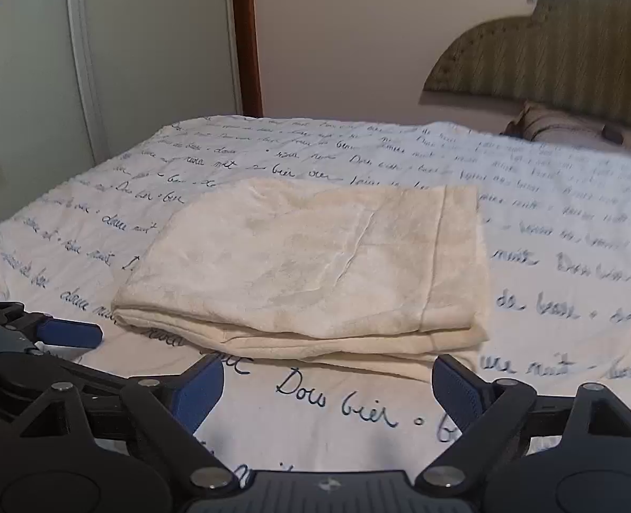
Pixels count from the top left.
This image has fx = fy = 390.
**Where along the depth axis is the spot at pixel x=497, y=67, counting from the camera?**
I'd estimate 118.4 centimeters.

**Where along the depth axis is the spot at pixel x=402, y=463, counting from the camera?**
I'd estimate 19.0 centimeters.

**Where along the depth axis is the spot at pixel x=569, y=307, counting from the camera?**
I'd estimate 28.0 centimeters.

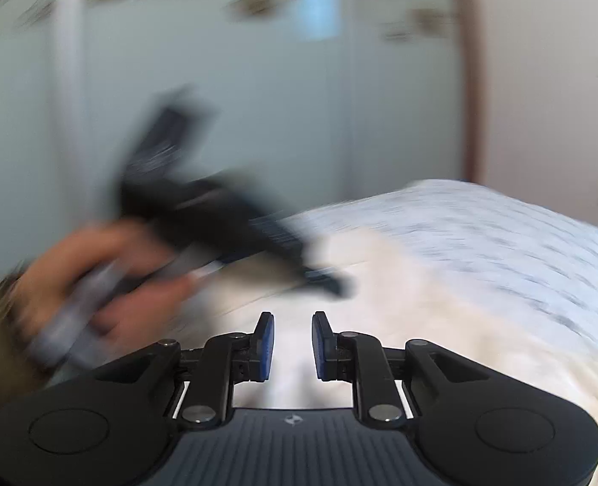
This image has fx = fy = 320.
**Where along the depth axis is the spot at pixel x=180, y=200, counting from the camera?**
I'd estimate 17.2 centimeters.

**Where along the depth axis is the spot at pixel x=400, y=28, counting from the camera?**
I'd estimate 101.1 centimeters.

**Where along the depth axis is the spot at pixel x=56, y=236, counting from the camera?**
I'd estimate 65.6 centimeters.

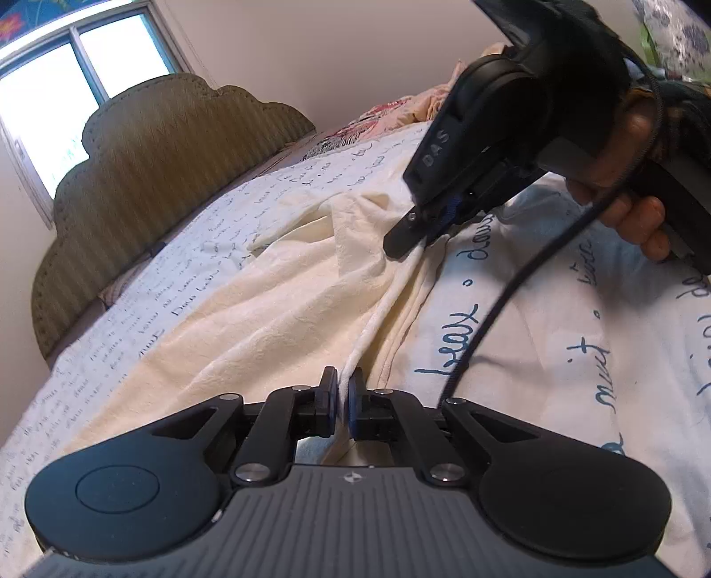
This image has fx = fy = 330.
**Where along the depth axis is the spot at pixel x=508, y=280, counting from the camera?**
I'd estimate 17.1 centimeters.

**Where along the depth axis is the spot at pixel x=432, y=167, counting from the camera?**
I'd estimate 14.4 centimeters.

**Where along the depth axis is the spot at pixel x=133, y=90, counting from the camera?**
I'd estimate 113.3 centimeters.

